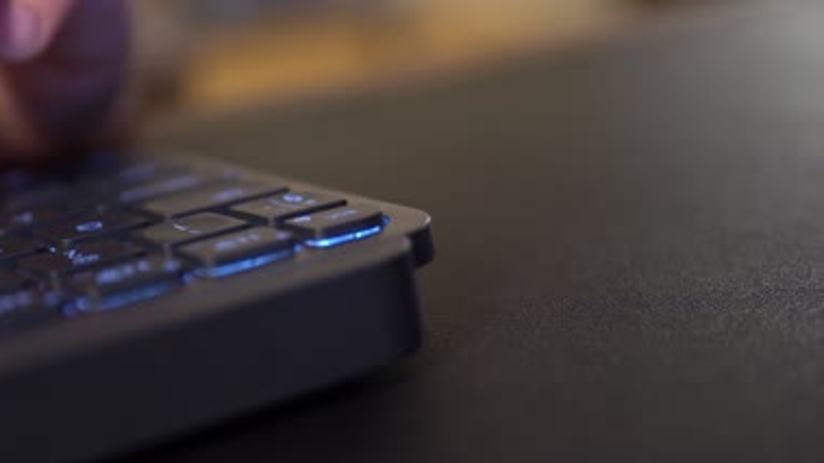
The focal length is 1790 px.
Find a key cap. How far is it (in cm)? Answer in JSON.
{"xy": [207, 198], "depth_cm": 32.4}
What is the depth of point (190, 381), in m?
0.257
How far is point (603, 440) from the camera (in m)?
0.253
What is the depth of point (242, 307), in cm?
26.1
